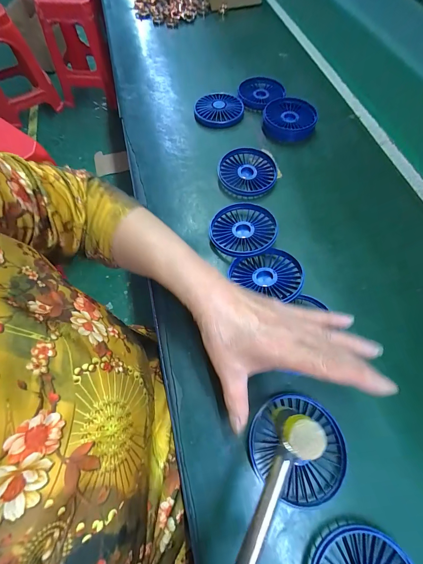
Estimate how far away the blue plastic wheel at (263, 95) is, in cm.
49.6
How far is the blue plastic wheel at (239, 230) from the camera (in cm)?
34.6
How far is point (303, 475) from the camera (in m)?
0.236
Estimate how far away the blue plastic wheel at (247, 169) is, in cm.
40.3
